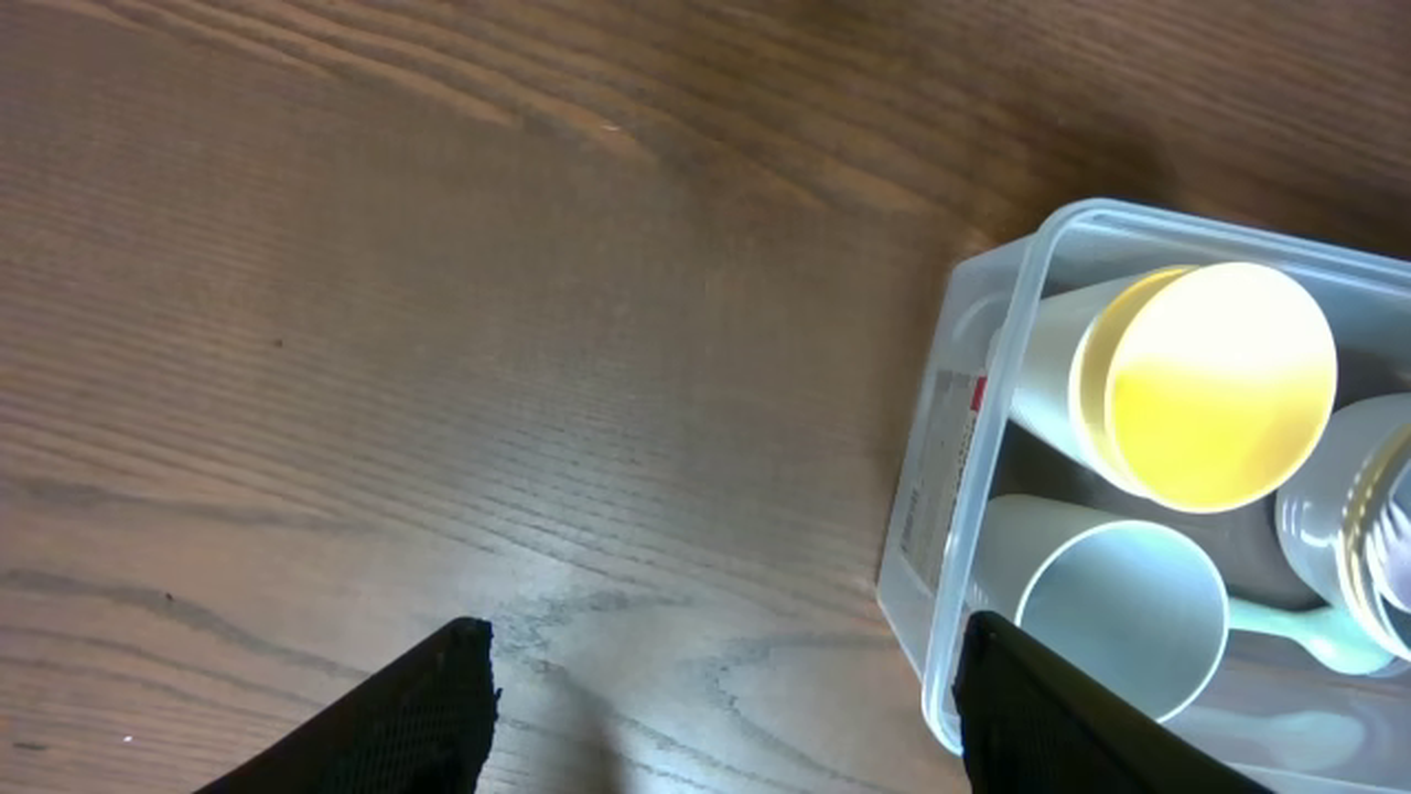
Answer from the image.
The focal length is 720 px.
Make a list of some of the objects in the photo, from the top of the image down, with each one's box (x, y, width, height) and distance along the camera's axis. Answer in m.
clear plastic bin: [877, 201, 534, 591], 0.354 m
yellow cup: [1076, 262, 260, 252], 0.233 m
white cup: [1012, 267, 179, 229], 0.249 m
white cup: [968, 496, 260, 225], 0.272 m
mint green spoon: [1230, 598, 163, 77], 0.335 m

